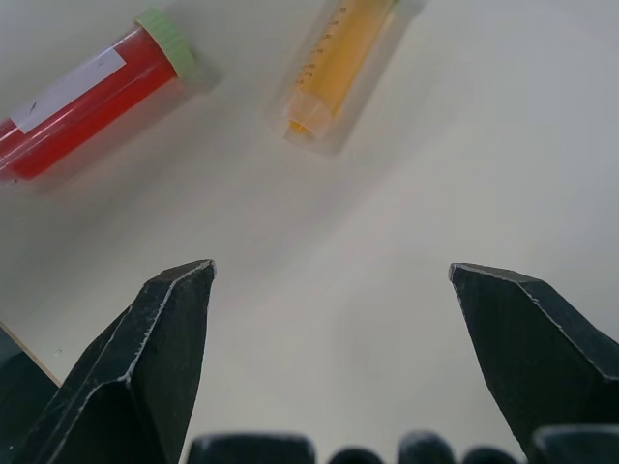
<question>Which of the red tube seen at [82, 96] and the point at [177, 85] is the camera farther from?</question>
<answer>The point at [177, 85] is further away.</answer>
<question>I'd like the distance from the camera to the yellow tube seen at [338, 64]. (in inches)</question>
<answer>It's 7.8 in away.</answer>
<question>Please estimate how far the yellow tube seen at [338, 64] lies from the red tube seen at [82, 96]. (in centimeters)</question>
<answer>Best guess: 12.5 cm.</answer>
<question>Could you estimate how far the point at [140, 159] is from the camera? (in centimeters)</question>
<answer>Maybe 18.9 cm.</answer>
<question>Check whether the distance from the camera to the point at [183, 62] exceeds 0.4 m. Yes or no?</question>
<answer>No.</answer>
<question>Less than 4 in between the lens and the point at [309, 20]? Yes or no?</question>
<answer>No.</answer>
